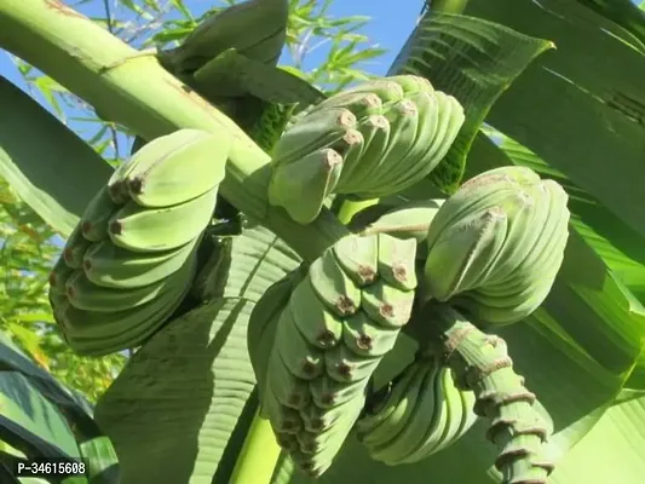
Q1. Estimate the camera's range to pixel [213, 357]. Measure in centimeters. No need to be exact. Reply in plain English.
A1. Looks like 244 centimetres.

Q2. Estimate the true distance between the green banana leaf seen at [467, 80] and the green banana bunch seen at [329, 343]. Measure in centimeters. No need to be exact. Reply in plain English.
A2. I get 58 centimetres.

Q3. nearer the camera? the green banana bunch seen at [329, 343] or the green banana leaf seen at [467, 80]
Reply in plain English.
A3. Pretty sure it's the green banana bunch.

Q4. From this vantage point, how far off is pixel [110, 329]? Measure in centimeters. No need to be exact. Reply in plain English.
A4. It's about 210 centimetres away.

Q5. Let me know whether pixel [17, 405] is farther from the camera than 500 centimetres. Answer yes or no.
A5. no

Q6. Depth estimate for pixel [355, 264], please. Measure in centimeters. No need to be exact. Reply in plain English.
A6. The depth is 191 centimetres.

